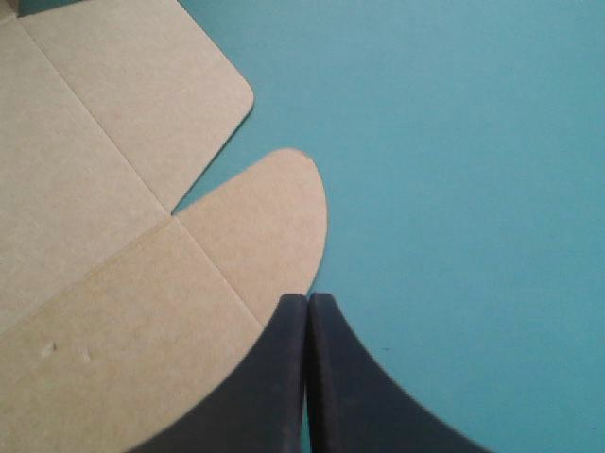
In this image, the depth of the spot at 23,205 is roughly 11.0 in.
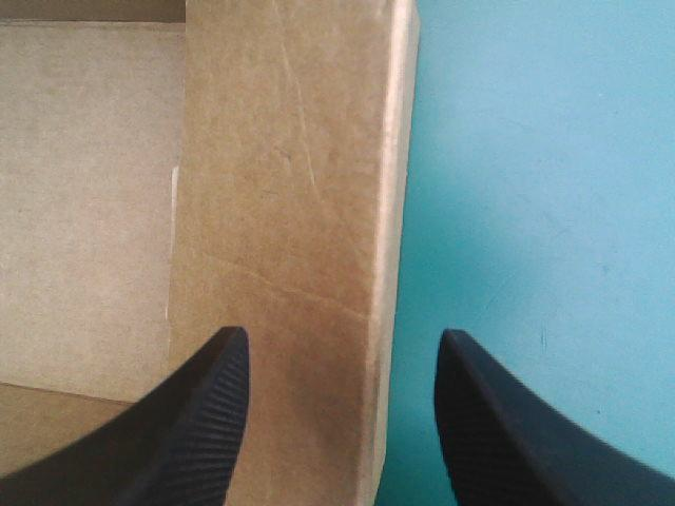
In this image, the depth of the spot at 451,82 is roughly 8.3 in.
